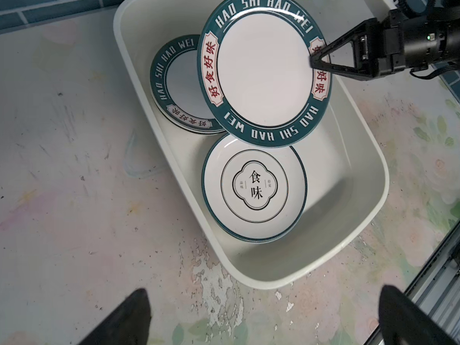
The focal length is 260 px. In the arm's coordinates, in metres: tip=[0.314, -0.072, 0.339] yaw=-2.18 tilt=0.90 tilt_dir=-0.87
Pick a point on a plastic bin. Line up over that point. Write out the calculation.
Plastic bin: pixel (343, 216)
Spot straight below the gripper: (193, 272)
Error right in the picture ≈ 0.246 m
Error up in the picture ≈ 0.079 m
Picture right, in the arm's axes = (cos(yaw), sin(yaw)) = (cos(-2.18), sin(-2.18)) = (-0.572, -0.820)
Picture up, in the arm's axes = (-sin(yaw), cos(yaw)) = (0.820, -0.572)
Move = error right × picture right + error up × picture up = 0.246 × (-0.572, -0.820) + 0.079 × (0.820, -0.572) = (-0.076, -0.247) m
Goal = tip + move = (0.314, -0.072) + (-0.076, -0.247) = (0.238, -0.319) m
Length of the move = √((-0.076)² + (-0.247)²) = 0.258 m
Lined up before the move (within 0.02 m)? 0.258 ≥ 0.02, so no
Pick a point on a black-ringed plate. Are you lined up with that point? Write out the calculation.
Black-ringed plate: pixel (255, 188)
Spot straight below the gripper: (193, 272)
Error right in the picture ≈ 0.090 m
Error up in the picture ≈ 0.119 m
Picture right, in the arm's axes = (cos(yaw), sin(yaw)) = (cos(-2.18), sin(-2.18)) = (-0.572, -0.820)
Picture up, in the arm's axes = (-sin(yaw), cos(yaw)) = (0.820, -0.572)
Move = error right × picture right + error up × picture up = 0.090 × (-0.572, -0.820) + 0.119 × (0.820, -0.572) = (0.046, -0.142) m
Goal = tip + move = (0.314, -0.072) + (0.046, -0.142) = (0.360, -0.214) m
Length of the move = √(0.046² + (-0.142)²) = 0.149 m
Lined up (within 0.02 m)? 0.149 ≥ 0.02, so no
